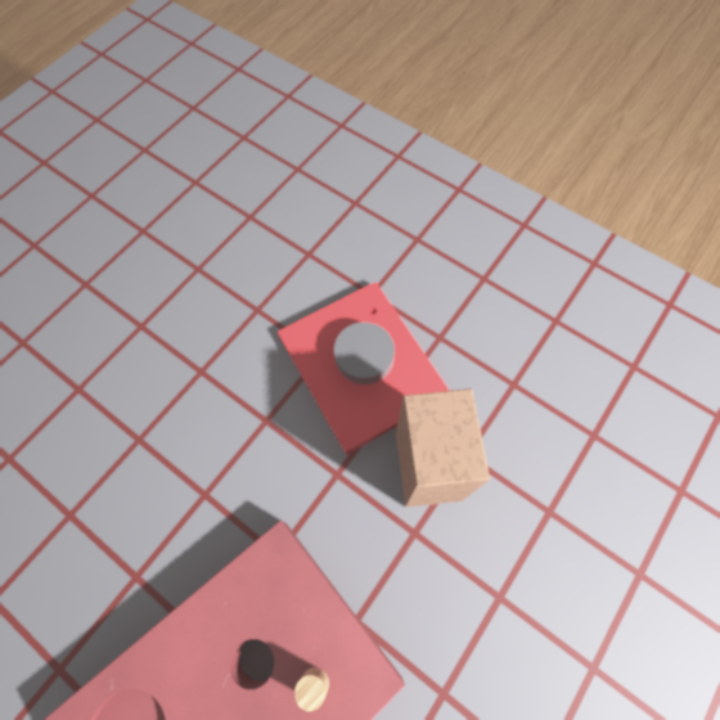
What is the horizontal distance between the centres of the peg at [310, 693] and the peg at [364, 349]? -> about 18.5 cm
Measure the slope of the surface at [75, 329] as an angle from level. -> about 0 degrees
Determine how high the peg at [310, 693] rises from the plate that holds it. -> about 2.2 cm
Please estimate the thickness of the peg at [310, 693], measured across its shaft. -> about 1.4 cm
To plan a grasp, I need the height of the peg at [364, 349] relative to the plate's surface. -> about 1.3 cm
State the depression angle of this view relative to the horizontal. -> about 67 degrees
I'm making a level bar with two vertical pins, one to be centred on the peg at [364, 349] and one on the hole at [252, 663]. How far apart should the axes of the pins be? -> about 18.4 cm
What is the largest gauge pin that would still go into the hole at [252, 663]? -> about 2.3 cm
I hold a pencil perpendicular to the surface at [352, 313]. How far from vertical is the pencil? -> about 0 degrees
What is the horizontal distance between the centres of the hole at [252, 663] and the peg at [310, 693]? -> about 3.3 cm
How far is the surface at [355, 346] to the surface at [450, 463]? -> about 11.4 cm
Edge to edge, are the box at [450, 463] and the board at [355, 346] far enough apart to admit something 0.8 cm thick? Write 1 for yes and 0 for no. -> 0
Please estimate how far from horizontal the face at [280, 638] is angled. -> about 0 degrees
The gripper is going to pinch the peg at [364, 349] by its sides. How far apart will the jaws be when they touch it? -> about 3.9 cm
